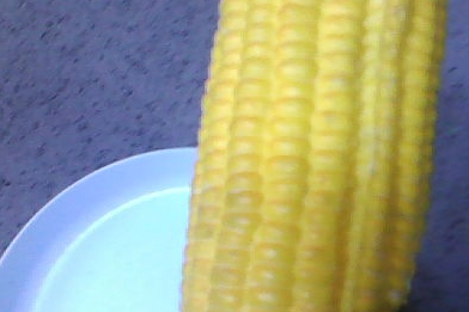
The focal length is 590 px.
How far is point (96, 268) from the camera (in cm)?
27.6
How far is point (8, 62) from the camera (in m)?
0.326
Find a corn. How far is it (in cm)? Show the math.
Location: (316, 199)
Edge pixels: (191, 209), (423, 233)
Apparent span = sqrt((423 - 191)^2 + (233 - 209)^2) = 233 px
Real span ≈ 4.0 cm
Distance from the camera = focal length * real span / apparent span = 590 * 4.0 / 233 = 10.1 cm
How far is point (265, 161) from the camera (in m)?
0.096
